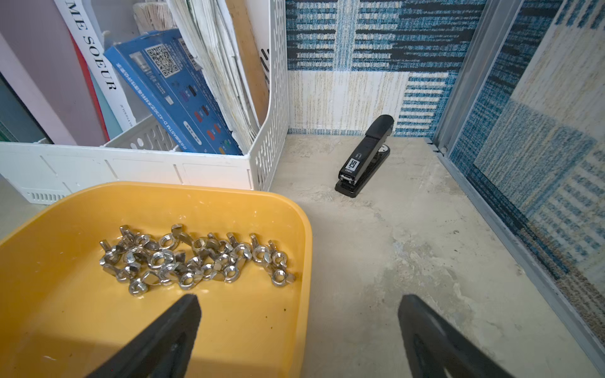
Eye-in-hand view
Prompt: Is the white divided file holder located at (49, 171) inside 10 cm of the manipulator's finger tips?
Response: No

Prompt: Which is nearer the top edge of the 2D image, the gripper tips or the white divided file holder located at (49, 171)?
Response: The white divided file holder located at (49, 171) is closer to the top edge than the gripper tips.

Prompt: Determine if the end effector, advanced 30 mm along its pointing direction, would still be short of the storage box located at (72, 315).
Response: Yes

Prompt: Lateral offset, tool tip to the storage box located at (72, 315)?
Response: It's 0.203 m left.

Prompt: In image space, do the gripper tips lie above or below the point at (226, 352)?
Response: In the image, the gripper tips are above the point at (226, 352).

